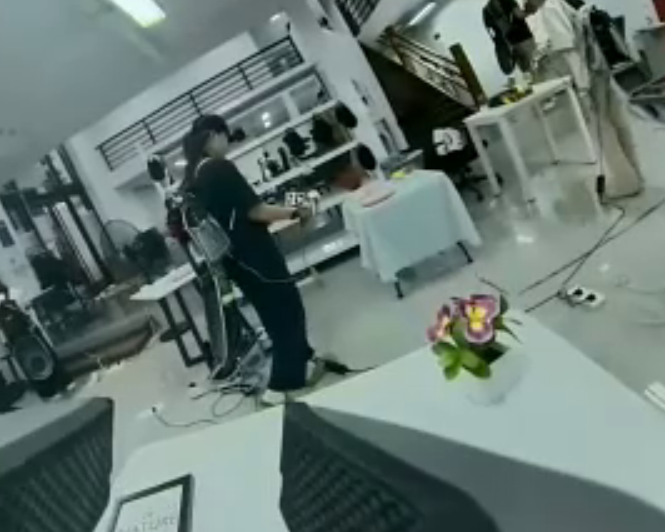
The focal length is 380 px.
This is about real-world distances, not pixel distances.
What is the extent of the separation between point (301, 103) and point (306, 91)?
0.476ft

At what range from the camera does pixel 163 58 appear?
3384 mm

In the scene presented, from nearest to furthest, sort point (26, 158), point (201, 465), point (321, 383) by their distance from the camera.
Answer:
1. point (201, 465)
2. point (321, 383)
3. point (26, 158)

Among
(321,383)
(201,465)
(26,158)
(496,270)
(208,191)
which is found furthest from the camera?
(26,158)

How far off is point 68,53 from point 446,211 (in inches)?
128.42

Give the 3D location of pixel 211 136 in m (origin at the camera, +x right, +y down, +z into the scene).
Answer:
(-0.598, -0.671, 1.791)

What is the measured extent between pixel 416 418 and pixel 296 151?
3.118m

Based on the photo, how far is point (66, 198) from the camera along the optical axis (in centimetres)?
364.3

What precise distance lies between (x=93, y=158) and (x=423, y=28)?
5.065 meters

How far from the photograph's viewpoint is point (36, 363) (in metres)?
2.851

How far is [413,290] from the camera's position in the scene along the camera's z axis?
108.37 inches

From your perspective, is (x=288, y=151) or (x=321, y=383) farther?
(x=288, y=151)

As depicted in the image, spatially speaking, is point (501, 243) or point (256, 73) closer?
point (501, 243)

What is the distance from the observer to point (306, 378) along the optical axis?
2118 millimetres

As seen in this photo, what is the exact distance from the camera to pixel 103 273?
3.910 metres

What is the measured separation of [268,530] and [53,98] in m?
4.126

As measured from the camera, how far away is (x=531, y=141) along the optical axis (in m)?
3.832

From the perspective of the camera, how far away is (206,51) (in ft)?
11.297

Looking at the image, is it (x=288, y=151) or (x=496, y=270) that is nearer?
(x=496, y=270)

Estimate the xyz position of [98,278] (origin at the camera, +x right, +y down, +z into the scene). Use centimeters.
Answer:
(-272.9, 20.7, 389.5)

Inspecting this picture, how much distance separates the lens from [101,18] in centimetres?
199.1

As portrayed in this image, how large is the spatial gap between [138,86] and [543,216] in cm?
410.1

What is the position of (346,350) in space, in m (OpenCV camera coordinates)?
(0.095, 0.526, 2.405)
